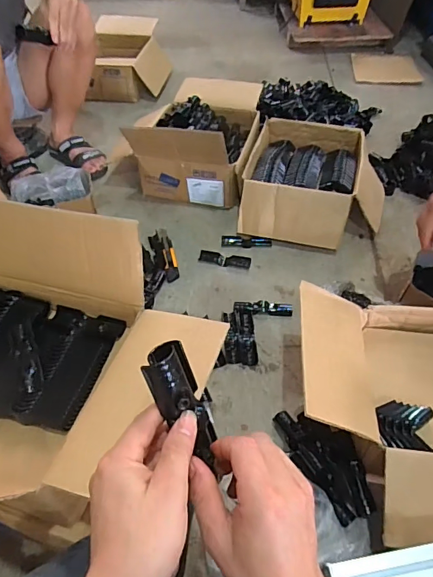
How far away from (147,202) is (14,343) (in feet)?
2.323

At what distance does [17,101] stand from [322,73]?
49.44 inches

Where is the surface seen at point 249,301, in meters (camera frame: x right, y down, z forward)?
(0.078, 0.031, 1.009)

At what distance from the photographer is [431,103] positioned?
1701 millimetres

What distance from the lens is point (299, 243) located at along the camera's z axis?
1.108 m

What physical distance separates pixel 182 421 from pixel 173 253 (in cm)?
79.2

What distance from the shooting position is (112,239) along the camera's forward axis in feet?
1.967

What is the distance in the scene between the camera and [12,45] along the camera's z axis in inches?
45.57

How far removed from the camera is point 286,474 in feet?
1.030

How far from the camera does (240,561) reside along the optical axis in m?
0.289

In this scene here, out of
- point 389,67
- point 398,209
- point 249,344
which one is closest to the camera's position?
point 249,344

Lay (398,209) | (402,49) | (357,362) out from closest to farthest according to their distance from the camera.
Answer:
(357,362) → (398,209) → (402,49)

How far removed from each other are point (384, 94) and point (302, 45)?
1.874 ft

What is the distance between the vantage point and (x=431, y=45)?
1.938 meters

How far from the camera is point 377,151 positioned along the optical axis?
1377 millimetres

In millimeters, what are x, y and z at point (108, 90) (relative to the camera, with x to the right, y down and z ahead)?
(-411, -758, 1642)

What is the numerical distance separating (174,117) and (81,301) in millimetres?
810

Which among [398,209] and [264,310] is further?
[398,209]

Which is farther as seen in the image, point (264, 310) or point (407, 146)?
point (407, 146)

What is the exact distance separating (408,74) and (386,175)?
0.814 metres

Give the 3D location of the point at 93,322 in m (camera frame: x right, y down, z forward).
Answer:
(-0.199, 0.055, 0.695)

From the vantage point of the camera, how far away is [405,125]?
1545 mm

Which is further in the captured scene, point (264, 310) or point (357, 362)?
point (264, 310)
